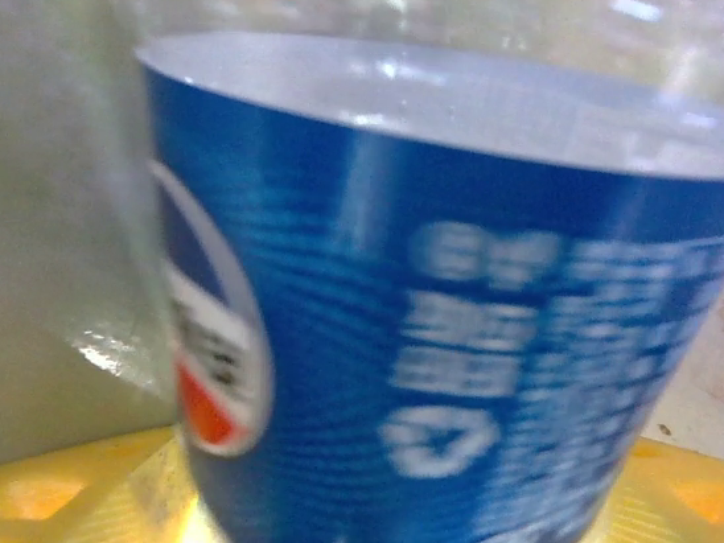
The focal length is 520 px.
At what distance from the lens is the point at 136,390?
80mm

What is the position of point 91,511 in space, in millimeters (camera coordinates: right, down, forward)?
(-33, 29, 64)

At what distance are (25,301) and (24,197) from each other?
0.54 inches

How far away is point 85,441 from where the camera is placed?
79 mm

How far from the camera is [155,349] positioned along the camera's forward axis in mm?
79

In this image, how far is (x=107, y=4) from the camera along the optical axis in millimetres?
58

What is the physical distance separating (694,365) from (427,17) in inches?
3.65

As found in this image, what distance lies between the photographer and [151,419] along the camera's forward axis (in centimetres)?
8.3

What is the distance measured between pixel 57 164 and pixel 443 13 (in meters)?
0.063

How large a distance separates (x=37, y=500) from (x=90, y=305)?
2.5 centimetres

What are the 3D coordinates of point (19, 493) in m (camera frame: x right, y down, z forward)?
(-0.044, 0.029, 0.068)

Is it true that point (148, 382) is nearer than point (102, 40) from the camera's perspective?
No

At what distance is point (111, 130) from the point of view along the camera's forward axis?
6.3cm

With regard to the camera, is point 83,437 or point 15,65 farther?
point 83,437

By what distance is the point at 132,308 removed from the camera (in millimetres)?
74

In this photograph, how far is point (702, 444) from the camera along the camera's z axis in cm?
10.8

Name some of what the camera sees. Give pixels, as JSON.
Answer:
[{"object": "blue-labelled bottle", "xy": [449, 336]}]

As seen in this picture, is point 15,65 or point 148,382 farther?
point 148,382
